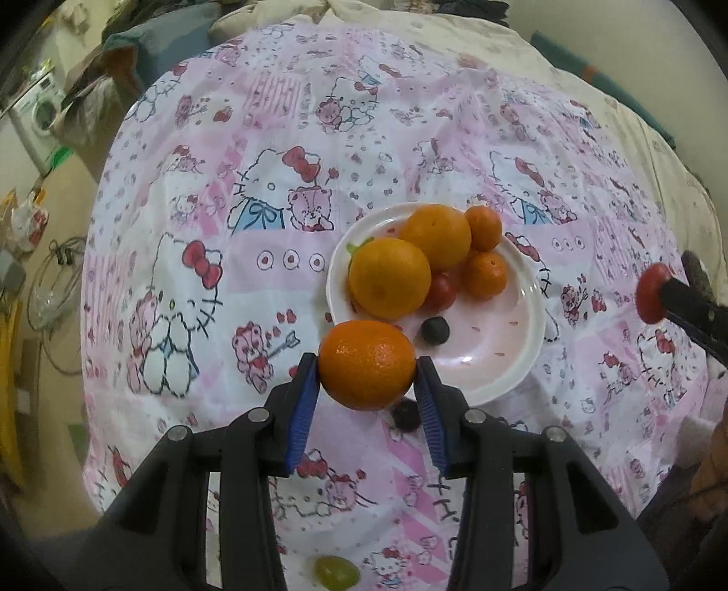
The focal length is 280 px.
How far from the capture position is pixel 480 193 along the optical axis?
30.7 cm

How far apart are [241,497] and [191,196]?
277 mm

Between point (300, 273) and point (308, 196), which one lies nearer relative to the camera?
point (300, 273)

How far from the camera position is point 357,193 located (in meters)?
0.274

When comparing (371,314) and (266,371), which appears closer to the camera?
(266,371)

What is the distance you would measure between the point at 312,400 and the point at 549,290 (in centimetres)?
27.3

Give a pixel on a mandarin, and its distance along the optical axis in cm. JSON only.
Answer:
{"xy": [366, 365], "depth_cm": 10.4}

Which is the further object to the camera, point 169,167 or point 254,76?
point 254,76

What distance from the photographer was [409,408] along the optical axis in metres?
0.198

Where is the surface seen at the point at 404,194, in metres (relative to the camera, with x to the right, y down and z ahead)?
(0.040, -0.101, 0.279)

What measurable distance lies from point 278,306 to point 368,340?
124 mm

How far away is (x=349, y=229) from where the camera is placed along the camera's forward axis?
0.803 ft

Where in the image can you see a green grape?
[336, 572]

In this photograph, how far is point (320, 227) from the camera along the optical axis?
25.3 centimetres

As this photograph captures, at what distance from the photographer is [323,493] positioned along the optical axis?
0.530ft

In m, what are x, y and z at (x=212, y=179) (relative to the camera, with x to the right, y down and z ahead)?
(-0.165, -0.121, 0.253)

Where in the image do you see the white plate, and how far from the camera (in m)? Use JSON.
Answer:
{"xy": [523, 359], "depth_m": 0.204}

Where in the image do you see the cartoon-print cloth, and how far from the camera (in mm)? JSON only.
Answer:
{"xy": [255, 218], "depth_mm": 242}

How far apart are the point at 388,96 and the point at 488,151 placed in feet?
0.586

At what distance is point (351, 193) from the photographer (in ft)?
0.896

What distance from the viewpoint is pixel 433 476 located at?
0.178 metres
